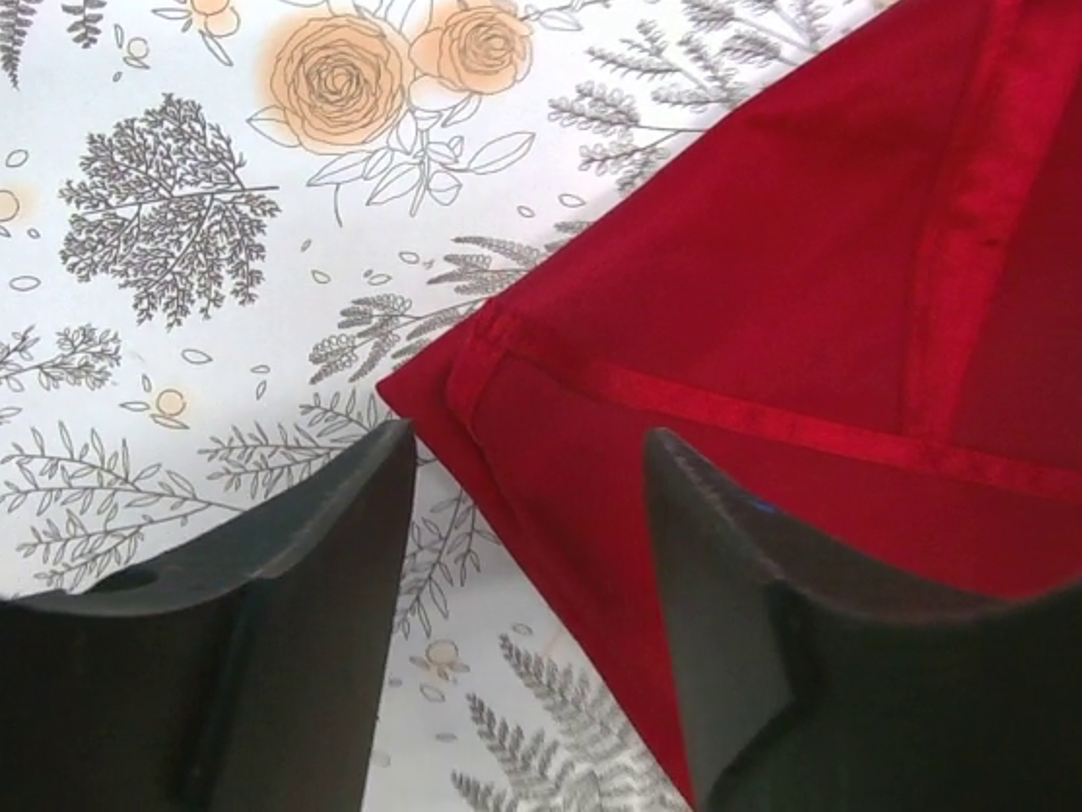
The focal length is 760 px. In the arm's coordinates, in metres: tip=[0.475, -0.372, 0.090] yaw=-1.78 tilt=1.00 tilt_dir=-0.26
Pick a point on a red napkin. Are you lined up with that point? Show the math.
Red napkin: pixel (886, 292)
Where the gripper would land if it went straight down: (512, 444)
Offset right in the picture ≈ 0.103 m
Offset up in the picture ≈ 0.042 m
Picture right, in the arm's axes = (cos(yaw), sin(yaw)) = (cos(-1.78), sin(-1.78)) = (-0.208, -0.978)
Picture up, in the arm's axes = (-sin(yaw), cos(yaw)) = (0.978, -0.208)
Move = offset right × picture right + offset up × picture up = 0.103 × (-0.208, -0.978) + 0.042 × (0.978, -0.208) = (0.020, -0.109) m
New position = tip + move = (0.475, -0.372) + (0.020, -0.109) = (0.495, -0.481) m
Distance to move = √(0.020² + (-0.109)²) = 0.111 m
Lined up (within 0.02 m)? 0.111 ≥ 0.02, so no
